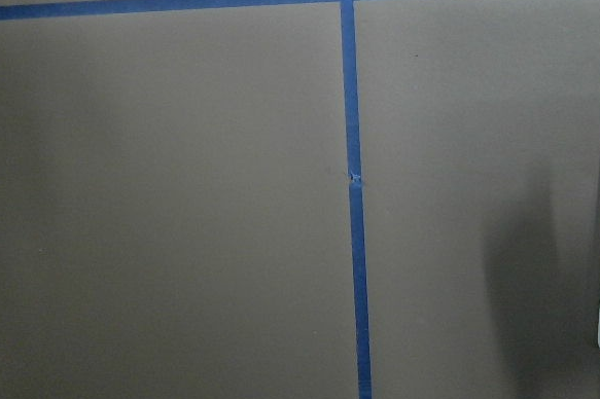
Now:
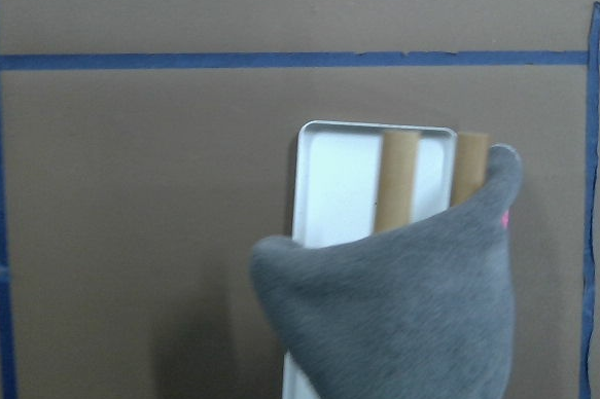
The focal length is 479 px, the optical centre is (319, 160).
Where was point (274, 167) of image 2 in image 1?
[594, 79]
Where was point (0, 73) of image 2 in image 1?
[355, 2]
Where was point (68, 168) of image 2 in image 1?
[413, 85]
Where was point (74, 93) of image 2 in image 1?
[419, 18]
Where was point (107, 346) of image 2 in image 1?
[445, 244]
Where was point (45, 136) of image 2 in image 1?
[394, 57]
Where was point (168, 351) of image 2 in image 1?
[498, 249]
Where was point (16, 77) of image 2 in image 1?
[369, 6]
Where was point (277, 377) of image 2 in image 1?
[594, 273]
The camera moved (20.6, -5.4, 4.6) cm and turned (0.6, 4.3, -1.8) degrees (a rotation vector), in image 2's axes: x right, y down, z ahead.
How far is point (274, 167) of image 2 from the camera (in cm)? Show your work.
In image 1: (594, 79)
Lens distortion: small
Without the rotation = (594, 79) rotated by (-0.6, -4.3, 1.8) degrees = (550, 95)
Shift in x = 550 - 274 = 276 px
Pixels from centre = 550 - 319 = 231 px
Depth = (focal length × move right - pixels from centre × move ahead) / shift = (479 × 20.6 - 231 × 4.6) / 276 = (9867.4 - 1062.6) / 276 = 8804.8 / 276 = 31.9 cm
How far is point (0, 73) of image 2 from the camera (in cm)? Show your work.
In image 1: (355, 2)
Lens distortion: small
Without the rotation = (355, 2) rotated by (-0.6, -4.3, 1.8) degrees = (324, 9)
Shift in x = 324 - 0 = 324 px
Pixels from centre = 324 - 319 = 5 px
Depth = (focal length × move right - pixels from centre × move ahead) / shift = (479 × 20.6 - 5 × 4.6) / 324 = (9867.4 - 23) / 324 = 9844.4 / 324 = 30.4 cm
